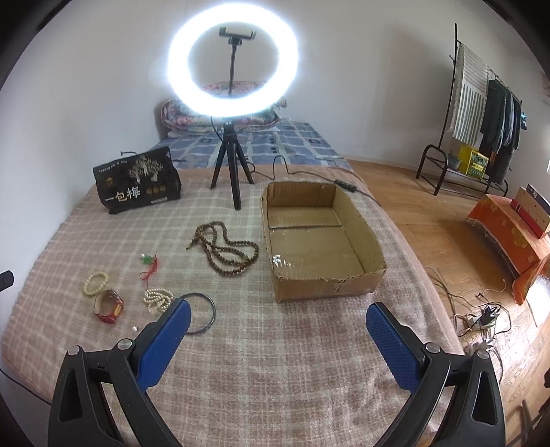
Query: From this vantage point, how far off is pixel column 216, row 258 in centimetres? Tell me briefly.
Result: Around 36.1 cm.
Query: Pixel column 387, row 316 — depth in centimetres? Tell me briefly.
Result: Close to 8.6 cm.
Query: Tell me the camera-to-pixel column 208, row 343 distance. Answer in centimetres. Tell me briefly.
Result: I'd say 24.7 cm.
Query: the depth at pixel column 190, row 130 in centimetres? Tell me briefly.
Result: It's about 107.6 cm away.
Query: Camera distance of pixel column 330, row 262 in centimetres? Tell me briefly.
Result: Somewhere near 35.6 cm.
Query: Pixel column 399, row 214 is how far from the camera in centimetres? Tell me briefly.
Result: Around 112.4 cm.
